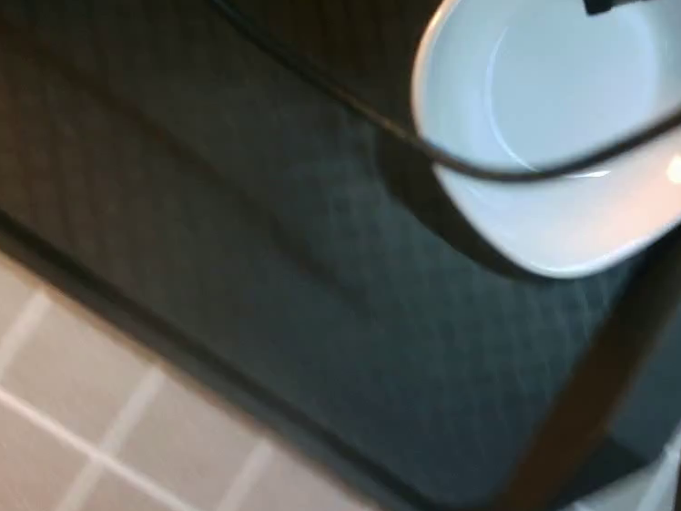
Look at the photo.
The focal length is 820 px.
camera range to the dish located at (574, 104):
12.8 inches
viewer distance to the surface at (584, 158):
12.6 inches
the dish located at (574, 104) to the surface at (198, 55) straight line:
5.8 inches
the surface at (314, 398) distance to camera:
12.5 inches
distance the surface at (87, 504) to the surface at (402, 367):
4.9 inches
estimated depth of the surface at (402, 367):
12.6 inches
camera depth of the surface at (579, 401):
12.4 inches
